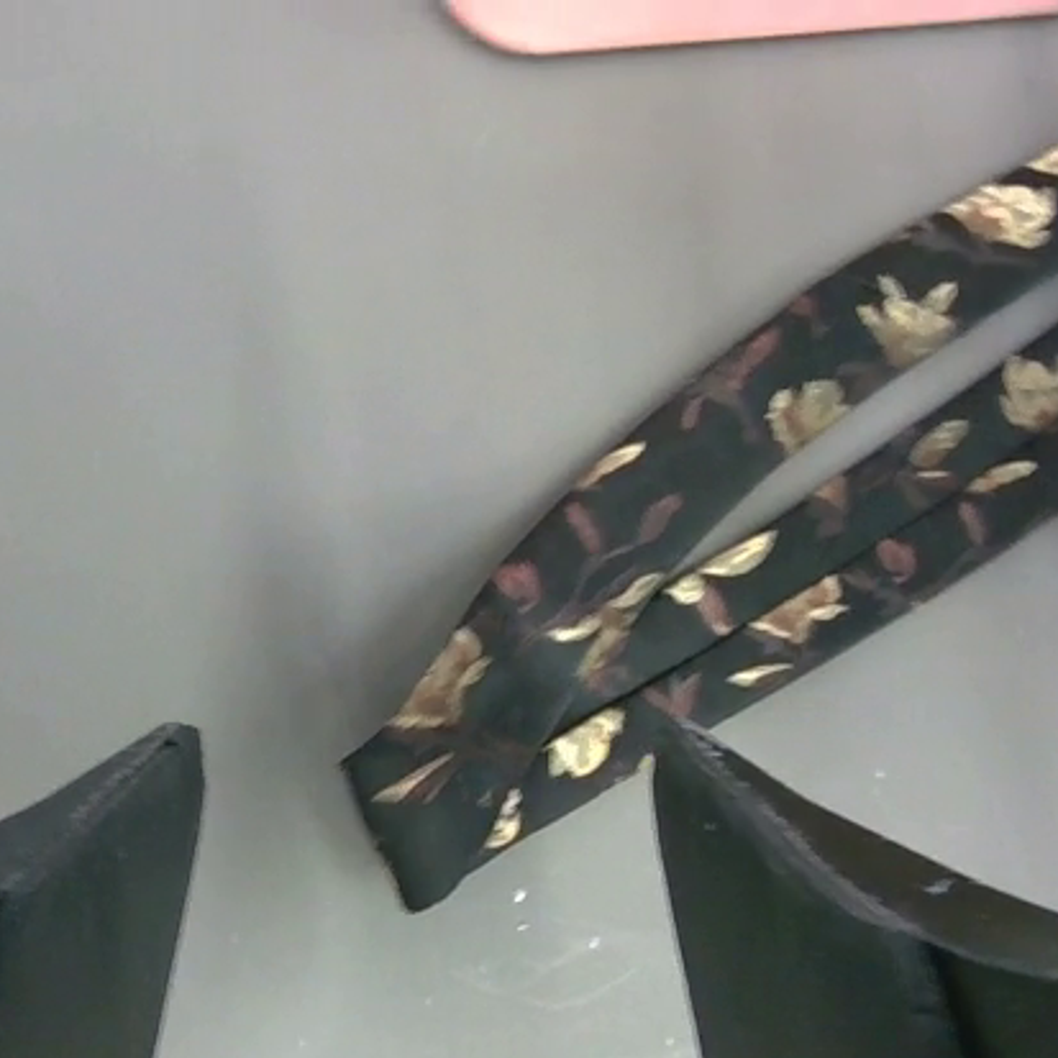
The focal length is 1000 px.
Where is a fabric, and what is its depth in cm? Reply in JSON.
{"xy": [595, 641], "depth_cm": 22.0}
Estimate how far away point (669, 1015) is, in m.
0.230
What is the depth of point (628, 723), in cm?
23.1
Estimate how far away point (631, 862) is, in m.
0.230
